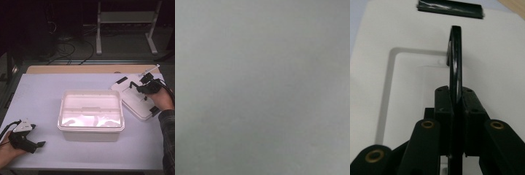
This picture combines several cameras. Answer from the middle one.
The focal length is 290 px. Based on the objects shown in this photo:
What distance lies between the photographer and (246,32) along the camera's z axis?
5.11 inches

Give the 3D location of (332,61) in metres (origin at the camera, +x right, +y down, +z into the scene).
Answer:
(0.029, -0.011, 0.122)

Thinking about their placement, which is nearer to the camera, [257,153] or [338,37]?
[257,153]

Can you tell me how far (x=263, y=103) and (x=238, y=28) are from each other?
0.129ft

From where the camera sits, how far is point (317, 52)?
125mm

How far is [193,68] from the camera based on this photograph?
120 millimetres

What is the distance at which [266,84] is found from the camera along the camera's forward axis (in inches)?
4.58

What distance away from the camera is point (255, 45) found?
12.6 cm

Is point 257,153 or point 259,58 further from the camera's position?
point 259,58

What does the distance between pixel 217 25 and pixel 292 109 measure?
5.3cm

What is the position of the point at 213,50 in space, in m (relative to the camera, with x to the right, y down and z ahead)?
(-0.021, -0.016, 0.125)

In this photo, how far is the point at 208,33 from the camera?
5.09 inches

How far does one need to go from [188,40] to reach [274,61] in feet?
0.128

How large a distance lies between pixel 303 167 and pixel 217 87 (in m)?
0.046

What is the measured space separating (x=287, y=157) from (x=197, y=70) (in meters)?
0.051

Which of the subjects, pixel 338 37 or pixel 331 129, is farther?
pixel 338 37

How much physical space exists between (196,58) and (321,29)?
57 millimetres

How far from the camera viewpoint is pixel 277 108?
0.111 meters

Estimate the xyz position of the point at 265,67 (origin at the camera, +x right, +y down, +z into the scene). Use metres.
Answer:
(0.001, -0.008, 0.120)

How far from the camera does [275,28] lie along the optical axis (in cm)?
13.1

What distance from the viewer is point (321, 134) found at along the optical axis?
10.6 cm
